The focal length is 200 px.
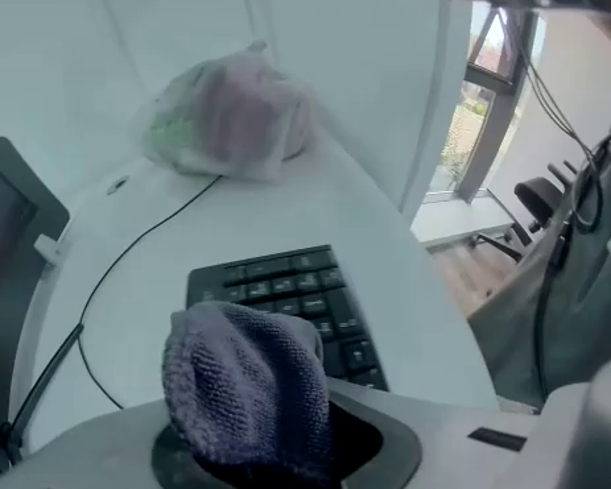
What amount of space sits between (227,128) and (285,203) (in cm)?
12.9

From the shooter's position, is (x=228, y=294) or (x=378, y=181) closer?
(x=228, y=294)

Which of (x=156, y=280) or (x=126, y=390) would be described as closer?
(x=126, y=390)

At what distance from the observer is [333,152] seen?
31.3 cm

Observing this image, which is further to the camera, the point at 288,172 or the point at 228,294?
the point at 288,172

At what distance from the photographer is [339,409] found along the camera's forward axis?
60 millimetres

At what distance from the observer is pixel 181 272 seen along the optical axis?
0.18 meters

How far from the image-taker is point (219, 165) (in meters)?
0.26

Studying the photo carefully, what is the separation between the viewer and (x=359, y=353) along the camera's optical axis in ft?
0.38

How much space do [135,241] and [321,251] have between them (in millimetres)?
244

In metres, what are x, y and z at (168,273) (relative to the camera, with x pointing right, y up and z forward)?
(-0.144, -0.027, 0.178)

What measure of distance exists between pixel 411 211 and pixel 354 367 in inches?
36.28

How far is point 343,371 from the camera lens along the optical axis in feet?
0.36

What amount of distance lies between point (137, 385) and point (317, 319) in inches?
6.47

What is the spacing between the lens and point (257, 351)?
0.222 ft

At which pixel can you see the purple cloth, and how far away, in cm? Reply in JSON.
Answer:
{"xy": [244, 386], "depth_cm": 5.5}

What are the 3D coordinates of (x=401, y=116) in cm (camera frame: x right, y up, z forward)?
(30.6, 40.7, 57.2)

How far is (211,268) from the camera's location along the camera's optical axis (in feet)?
0.52
